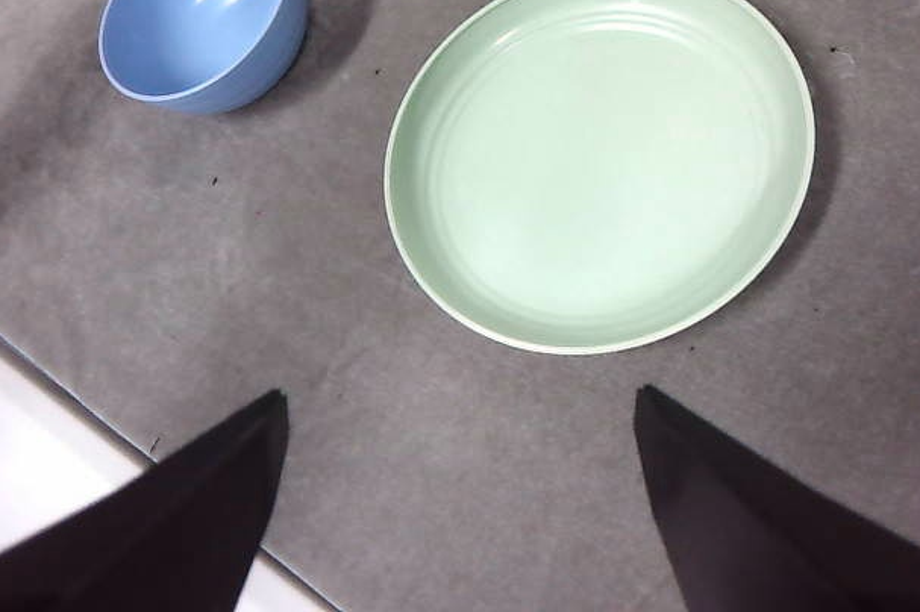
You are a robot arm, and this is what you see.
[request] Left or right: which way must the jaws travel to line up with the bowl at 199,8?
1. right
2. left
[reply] 2
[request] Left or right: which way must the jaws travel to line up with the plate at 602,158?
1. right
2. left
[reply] 1
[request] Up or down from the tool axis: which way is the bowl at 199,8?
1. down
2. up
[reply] 2
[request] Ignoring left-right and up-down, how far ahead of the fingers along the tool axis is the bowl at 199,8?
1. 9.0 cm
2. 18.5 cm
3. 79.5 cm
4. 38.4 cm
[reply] 4
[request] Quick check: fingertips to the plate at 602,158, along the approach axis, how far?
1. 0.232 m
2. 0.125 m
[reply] 1
